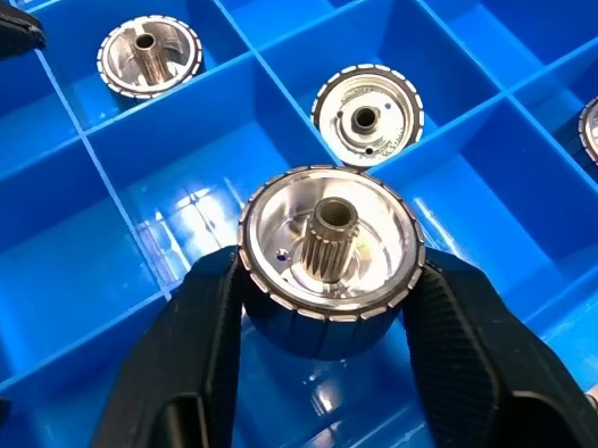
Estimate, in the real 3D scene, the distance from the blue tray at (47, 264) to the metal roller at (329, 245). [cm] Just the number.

11.5

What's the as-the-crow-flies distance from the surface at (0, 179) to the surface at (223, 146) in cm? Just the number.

7.6

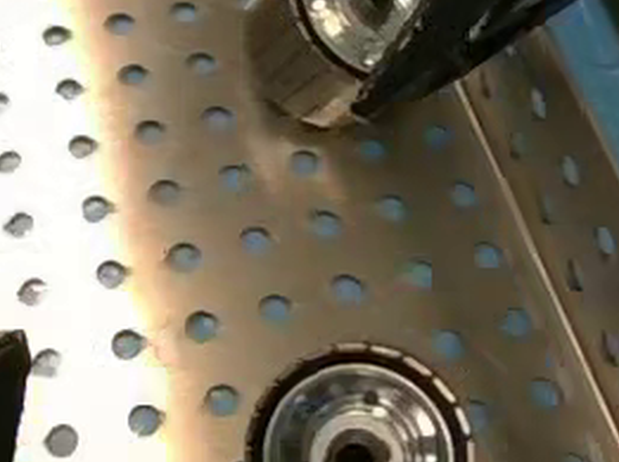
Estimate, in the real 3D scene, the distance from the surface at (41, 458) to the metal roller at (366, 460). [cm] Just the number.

6.5

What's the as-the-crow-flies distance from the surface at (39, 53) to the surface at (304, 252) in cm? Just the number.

8.3

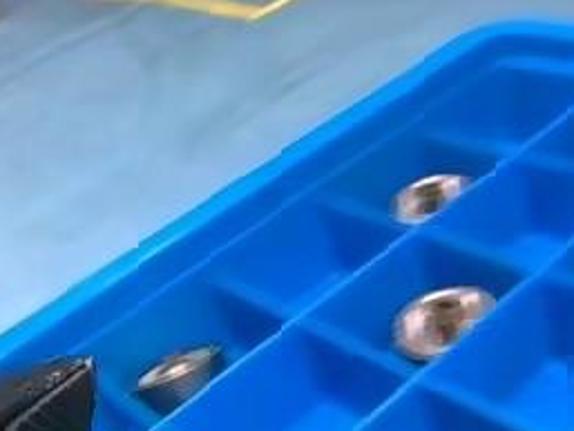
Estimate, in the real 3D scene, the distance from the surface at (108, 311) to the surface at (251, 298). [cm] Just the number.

4.6

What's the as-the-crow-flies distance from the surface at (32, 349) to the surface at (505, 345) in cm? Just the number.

14.0

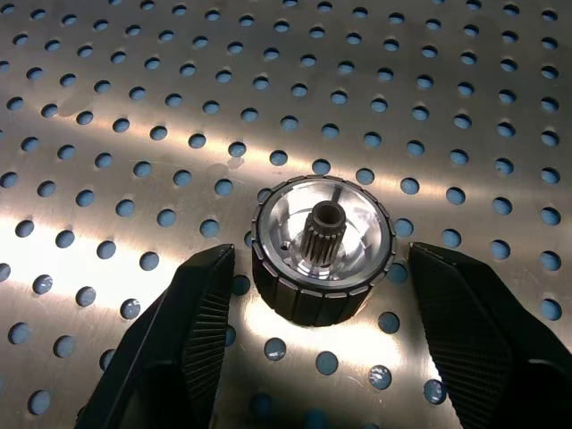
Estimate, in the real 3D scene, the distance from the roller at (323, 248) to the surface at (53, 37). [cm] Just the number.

16.0

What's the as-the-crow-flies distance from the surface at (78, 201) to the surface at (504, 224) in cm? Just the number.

14.4

